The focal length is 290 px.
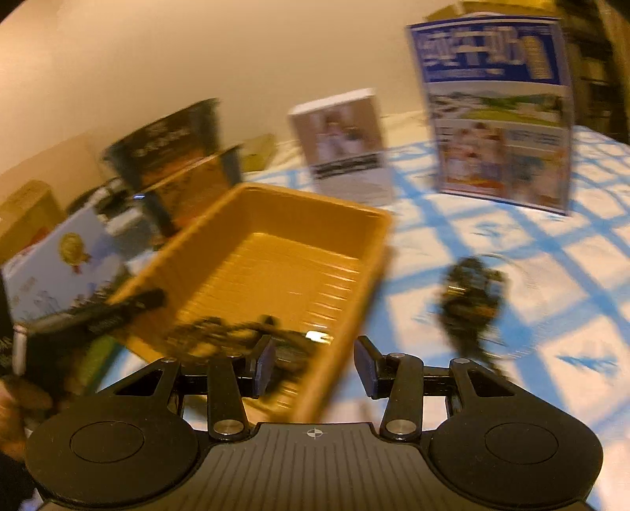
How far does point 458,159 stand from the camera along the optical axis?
0.385 meters

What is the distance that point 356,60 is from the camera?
37.71 inches

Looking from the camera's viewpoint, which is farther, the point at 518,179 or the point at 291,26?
the point at 291,26

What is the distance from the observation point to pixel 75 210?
3.046ft

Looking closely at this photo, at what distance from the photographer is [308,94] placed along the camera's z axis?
1.051 meters

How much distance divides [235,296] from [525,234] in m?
0.361

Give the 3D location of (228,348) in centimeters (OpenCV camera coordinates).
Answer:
(-7.8, 7.1, 25.5)

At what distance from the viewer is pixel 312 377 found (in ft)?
0.616

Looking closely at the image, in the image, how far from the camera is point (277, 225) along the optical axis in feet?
1.276

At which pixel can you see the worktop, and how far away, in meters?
[551, 353], 0.175 meters

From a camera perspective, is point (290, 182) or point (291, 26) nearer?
point (290, 182)

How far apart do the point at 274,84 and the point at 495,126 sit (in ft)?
3.274

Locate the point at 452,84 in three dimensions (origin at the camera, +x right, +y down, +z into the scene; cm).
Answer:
(19.1, -26.0, 31.4)

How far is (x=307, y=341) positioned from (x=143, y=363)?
22.9cm

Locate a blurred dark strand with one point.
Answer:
(236,329)

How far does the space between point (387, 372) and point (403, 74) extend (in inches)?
50.27

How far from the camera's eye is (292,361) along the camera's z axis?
240 millimetres

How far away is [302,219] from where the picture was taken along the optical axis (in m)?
0.371

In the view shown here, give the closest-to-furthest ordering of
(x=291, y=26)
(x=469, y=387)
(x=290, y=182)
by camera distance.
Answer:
(x=469, y=387)
(x=290, y=182)
(x=291, y=26)
